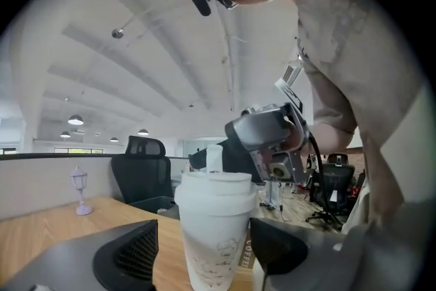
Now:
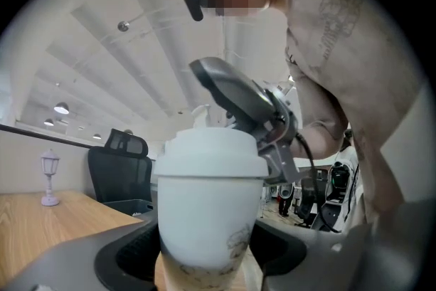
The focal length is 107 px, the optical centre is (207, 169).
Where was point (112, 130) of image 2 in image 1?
[130, 137]
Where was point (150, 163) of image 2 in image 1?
[168, 161]
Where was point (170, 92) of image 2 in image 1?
[178, 87]
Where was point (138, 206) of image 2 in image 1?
[162, 203]
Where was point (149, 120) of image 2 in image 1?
[161, 117]
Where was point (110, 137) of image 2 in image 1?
[129, 145]
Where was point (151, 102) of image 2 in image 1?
[160, 99]
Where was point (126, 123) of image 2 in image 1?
[139, 122]
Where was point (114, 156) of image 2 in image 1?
[134, 160]
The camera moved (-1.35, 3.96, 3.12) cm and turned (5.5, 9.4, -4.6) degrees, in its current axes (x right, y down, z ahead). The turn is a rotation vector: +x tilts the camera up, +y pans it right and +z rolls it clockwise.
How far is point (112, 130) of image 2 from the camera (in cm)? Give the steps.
Same point in image 1: (130, 137)
Lens distortion: too large to triangulate
Depth ≈ 54.7 cm
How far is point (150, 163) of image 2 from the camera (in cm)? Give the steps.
Same point in image 1: (168, 161)
Lens distortion: small
Without the rotation = (168, 161) rotated by (-5.5, -9.4, 4.6) degrees = (147, 167)
Shift in y = 167 - 163 = 4 px, too small to triangulate
Depth ≈ 90.9 cm
